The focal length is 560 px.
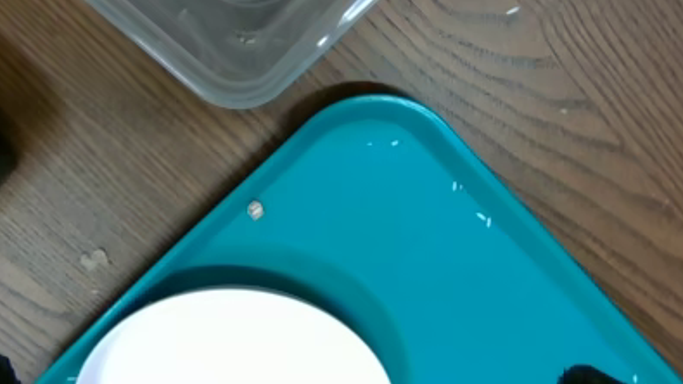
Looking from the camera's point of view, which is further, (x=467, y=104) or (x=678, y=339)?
(x=678, y=339)

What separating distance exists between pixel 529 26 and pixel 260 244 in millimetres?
177

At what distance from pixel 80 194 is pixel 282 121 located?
0.375 feet

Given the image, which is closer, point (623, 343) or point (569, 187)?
point (569, 187)

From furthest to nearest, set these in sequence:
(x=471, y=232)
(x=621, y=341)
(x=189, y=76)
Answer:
(x=621, y=341), (x=471, y=232), (x=189, y=76)

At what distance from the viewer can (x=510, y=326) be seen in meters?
0.34

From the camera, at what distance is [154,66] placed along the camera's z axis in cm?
27.0

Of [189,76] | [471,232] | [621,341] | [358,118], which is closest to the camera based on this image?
[189,76]

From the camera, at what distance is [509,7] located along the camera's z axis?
0.925ft

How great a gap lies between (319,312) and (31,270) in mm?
161

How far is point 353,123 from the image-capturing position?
28.8cm

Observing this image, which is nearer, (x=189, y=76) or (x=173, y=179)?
(x=189, y=76)

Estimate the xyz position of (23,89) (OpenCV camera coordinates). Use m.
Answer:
(-0.159, -0.051, 0.265)

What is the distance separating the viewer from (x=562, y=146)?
12.19 inches

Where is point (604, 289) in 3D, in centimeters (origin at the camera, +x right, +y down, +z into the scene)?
(15.2, 5.7, 34.3)

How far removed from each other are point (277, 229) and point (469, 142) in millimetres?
111

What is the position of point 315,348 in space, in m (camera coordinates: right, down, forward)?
(-0.016, 0.089, 0.321)

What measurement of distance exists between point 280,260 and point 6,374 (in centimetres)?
22.2

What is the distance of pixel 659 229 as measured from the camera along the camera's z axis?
334 millimetres

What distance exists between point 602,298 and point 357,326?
14.0cm

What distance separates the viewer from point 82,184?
0.933ft

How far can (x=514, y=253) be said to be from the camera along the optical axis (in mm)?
324

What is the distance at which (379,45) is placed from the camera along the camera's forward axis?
28.0 cm
